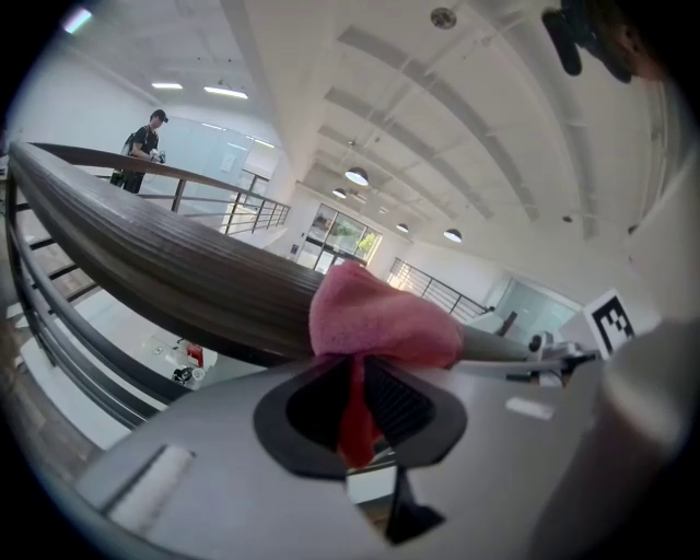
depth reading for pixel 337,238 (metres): 7.3
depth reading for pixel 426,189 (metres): 4.8
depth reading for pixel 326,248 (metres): 7.4
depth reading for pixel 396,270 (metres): 7.2
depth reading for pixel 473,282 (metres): 4.7
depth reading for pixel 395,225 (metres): 7.0
